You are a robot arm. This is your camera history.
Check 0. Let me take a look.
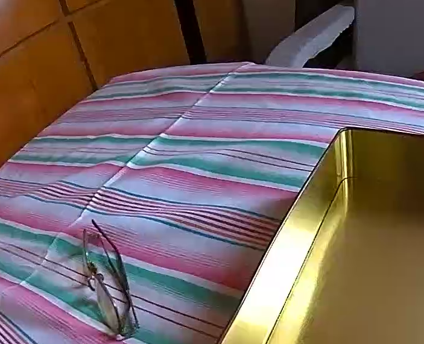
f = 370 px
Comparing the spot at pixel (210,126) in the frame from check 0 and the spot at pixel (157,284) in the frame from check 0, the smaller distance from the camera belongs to the spot at pixel (157,284) in the frame from check 0.
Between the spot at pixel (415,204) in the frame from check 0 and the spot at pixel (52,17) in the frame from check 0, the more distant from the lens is the spot at pixel (52,17) in the frame from check 0.
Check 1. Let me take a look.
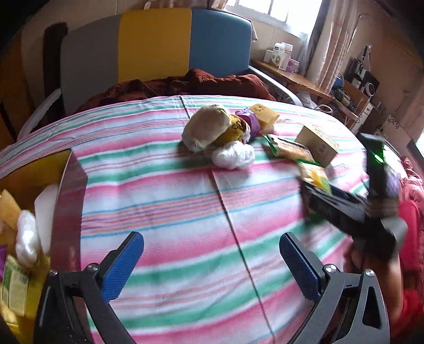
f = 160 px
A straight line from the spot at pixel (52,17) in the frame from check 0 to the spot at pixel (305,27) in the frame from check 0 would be 55.3 cm long.
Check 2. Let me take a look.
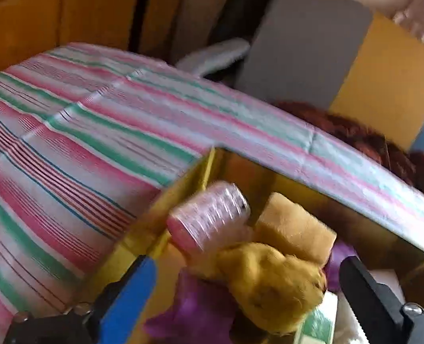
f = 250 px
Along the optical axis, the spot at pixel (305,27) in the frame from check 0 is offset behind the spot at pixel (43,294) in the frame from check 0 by 49.4 cm.
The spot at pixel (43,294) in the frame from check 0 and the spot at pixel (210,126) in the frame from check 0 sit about 26.0 cm from each other.
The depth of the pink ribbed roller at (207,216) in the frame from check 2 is 18.4 cm.
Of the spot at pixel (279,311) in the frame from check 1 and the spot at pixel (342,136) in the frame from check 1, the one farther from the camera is the spot at pixel (342,136) in the frame from check 1.
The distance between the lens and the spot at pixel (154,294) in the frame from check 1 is 12.2 cm.
